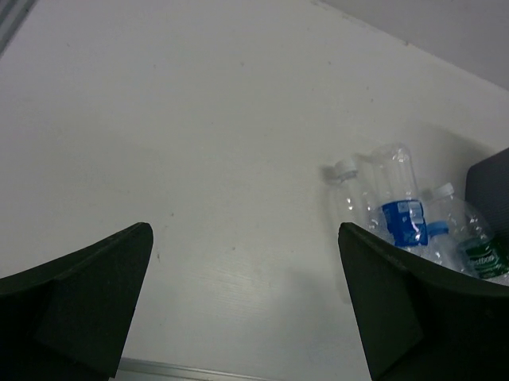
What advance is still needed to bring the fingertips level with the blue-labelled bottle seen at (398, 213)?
About 18.5 centimeters, forward only.
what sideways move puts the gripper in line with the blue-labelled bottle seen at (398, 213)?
It comes to 21.4 centimeters to the right.
